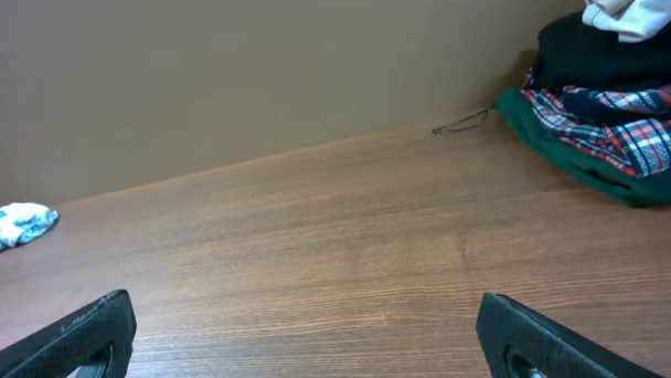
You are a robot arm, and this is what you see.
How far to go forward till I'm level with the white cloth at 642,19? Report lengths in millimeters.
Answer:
257 mm.
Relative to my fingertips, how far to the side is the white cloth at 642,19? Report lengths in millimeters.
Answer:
Right 274 mm.
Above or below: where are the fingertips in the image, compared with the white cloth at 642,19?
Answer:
Below.
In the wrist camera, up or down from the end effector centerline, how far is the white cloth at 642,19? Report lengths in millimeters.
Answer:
Up 68 mm.
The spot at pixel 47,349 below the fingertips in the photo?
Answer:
Yes.
